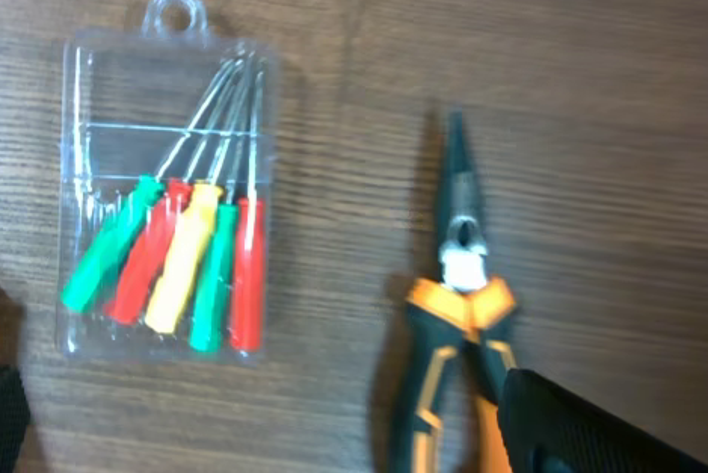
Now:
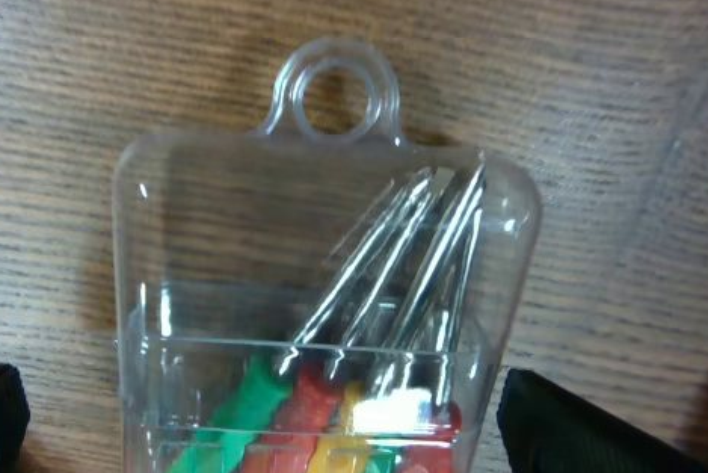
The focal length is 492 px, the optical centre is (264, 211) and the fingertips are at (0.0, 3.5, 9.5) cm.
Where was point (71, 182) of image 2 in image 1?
[32, 81]
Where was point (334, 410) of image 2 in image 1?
[188, 192]
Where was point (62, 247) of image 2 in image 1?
[25, 121]
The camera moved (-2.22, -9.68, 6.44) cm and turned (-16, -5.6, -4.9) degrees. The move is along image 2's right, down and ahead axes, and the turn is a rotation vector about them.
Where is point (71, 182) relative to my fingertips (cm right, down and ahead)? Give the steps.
Match in image 1: (32, 81)
Lens distortion: small
Without the rotation = (32, 81) rotated by (16, 5.6, 4.9) degrees = (82, -93)
Disparity in y = -93 - 182 = -275 px
Pixels from centre = -93 - 211 = -304 px
Depth = (focal length · move down - pixels from centre · move ahead) / disparity = (492 · (-9.68) - (-304) · 6.44) / (-275) = (-4762.56 - (-1957.76)) / (-275) = -2804.8 / (-275) = 10.2 cm
Right of the camera = (x - centre x) · depth / focal length = (71 - 264) · 10.2 / 492 = -4.0 cm
Down from the camera = (y - centre y) · depth / focal length = (182 - 211) · 10.2 / 492 = -0.6 cm
Offset = (right, down, depth) - fingertips = (-4.0, -0.6, 10.2) - (0.0, 3.5, 9.5) = (-4.0, -4.1, 0.7) cm
Between the fingers? no
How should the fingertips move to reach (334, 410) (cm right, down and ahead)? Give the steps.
Match in image 1: (188, 192)
Lens distortion: small
Without the rotation = (188, 192) rotated by (16, 5.6, 4.9) degrees = (242, 45)
Disparity in y = 45 - 410 = -365 px
Pixels from centre = 45 - 211 = -166 px
Depth = (focal length · move down - pixels from centre · move ahead) / disparity = (492 · (-9.68) - (-166) · 6.44) / (-365) = (-4762.56 - (-1069.04)) / (-365) = -3693.52 / (-365) = 10.1 cm
Right of the camera = (x - centre x) · depth / focal length = (334 - 264) · 10.1 / 492 = 1.4 cm
Down from the camera = (y - centre y) · depth / focal length = (410 - 211) · 10.1 / 492 = 4.1 cm
Offset = (right, down, depth) - fingertips = (1.4, 4.1, 10.1) - (0.0, 3.5, 9.5) = (1.4, 0.6, 0.6) cm
Between the fingers? yes
